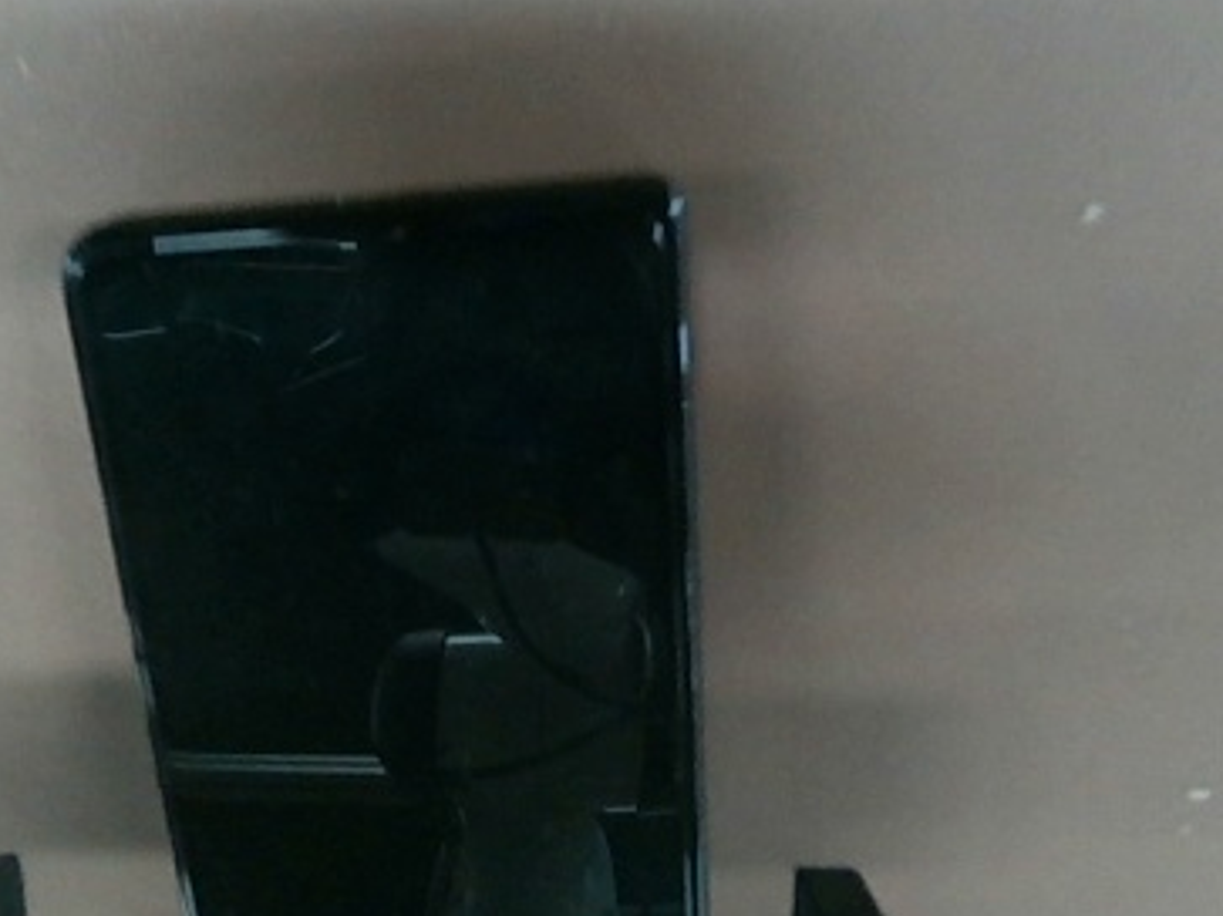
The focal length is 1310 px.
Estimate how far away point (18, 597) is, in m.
0.17
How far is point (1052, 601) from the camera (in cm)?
17.2
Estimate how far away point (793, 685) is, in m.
0.18
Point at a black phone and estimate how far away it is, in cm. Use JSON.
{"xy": [389, 419], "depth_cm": 14.9}
